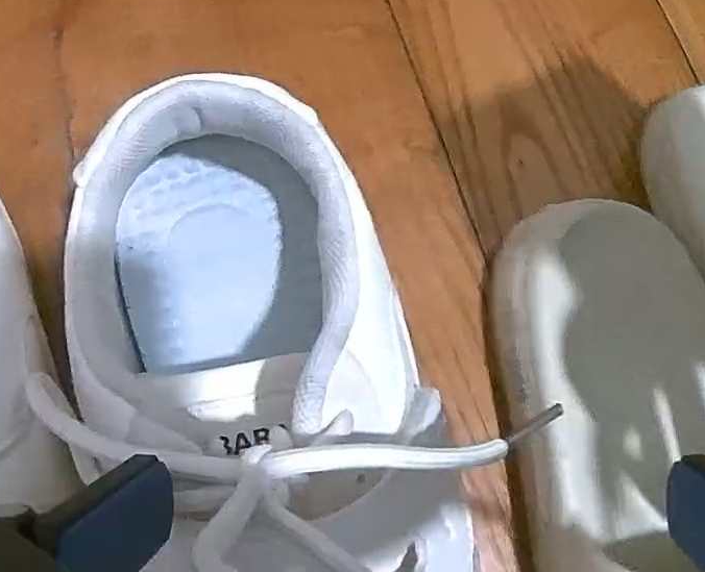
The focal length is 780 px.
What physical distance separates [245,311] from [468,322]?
82 millimetres

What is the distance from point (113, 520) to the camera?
0.115 metres

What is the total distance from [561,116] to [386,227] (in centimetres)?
9.6

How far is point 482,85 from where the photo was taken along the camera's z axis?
0.313 metres

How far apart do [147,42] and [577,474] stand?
0.230 m

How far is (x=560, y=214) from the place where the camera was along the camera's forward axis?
11.23 inches

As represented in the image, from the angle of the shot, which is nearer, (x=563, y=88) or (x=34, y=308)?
(x=34, y=308)

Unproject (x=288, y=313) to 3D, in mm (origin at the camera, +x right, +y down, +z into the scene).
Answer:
(-22, 9, 265)

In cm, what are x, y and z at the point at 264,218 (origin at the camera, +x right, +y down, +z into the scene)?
(-3.1, -2.4, 27.3)

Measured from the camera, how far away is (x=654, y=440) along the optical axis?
0.255 metres

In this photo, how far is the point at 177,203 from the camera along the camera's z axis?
0.880 ft

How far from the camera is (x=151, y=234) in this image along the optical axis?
0.263m

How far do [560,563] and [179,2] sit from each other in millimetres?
260

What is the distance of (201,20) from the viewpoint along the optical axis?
0.299 metres

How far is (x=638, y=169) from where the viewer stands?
31.5 centimetres

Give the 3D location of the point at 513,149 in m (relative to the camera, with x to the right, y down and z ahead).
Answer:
(0.065, -0.056, 0.306)

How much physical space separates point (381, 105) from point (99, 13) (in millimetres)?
122

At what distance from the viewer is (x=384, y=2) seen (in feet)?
1.043

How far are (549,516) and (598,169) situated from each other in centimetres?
14.7
